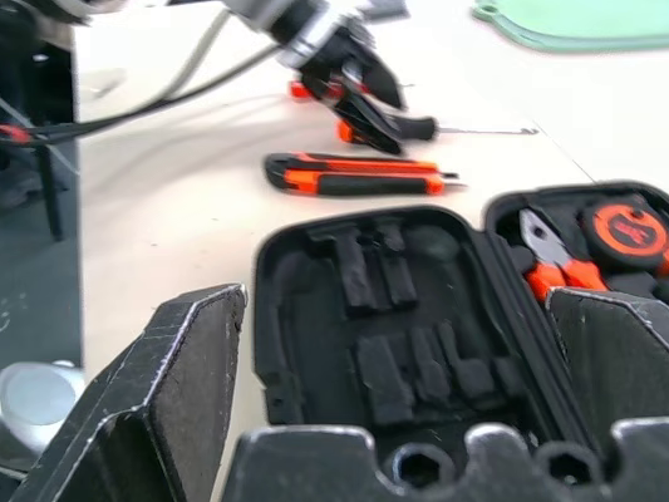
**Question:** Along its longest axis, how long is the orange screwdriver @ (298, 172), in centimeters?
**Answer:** Somewhere around 14.8 centimeters.

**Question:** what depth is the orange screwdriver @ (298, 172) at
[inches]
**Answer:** About 14.7 inches from the camera.

